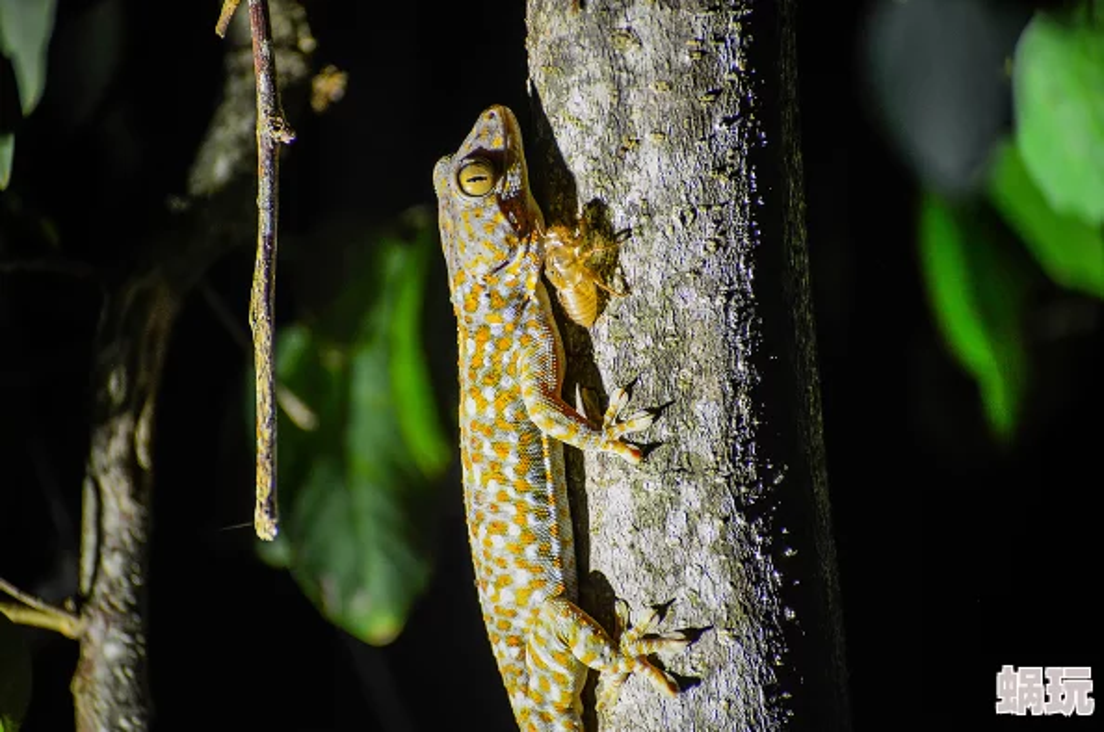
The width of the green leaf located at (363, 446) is 5 cm.
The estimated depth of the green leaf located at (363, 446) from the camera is 42 cm.
